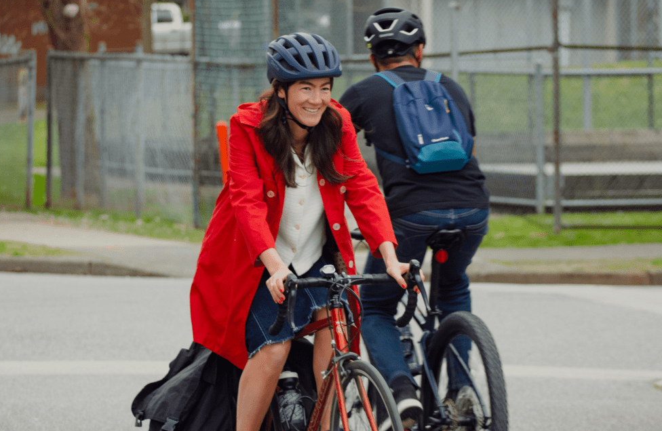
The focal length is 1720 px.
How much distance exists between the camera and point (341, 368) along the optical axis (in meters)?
5.59

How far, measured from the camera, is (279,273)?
17.7ft

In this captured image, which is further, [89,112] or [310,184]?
[89,112]

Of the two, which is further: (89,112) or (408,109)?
(89,112)

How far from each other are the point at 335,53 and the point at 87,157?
21.1 metres

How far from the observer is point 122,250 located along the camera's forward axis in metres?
19.3

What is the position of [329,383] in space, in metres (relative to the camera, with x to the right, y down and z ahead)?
(0.00, 0.56, 5.73)

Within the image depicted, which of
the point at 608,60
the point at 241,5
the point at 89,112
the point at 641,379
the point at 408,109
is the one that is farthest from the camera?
the point at 608,60

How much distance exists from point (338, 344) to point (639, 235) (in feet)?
55.0

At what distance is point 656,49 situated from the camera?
22.1 metres

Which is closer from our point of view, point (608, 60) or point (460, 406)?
point (460, 406)

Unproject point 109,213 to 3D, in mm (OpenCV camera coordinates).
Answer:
(-3325, -31, 25787)

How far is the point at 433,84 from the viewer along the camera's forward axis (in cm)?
718

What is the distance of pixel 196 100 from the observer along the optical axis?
22.4m

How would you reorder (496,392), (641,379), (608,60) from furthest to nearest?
(608,60) > (641,379) > (496,392)

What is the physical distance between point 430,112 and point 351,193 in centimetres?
96

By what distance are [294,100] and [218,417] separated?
137 cm

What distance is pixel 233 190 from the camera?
5950 millimetres

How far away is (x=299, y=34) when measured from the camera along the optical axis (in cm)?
600

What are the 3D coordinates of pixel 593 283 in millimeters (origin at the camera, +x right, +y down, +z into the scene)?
(2640, 681, 17245)

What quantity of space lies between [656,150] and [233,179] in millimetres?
21551

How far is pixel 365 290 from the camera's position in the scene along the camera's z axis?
24.4 ft

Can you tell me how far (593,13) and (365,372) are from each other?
42893mm
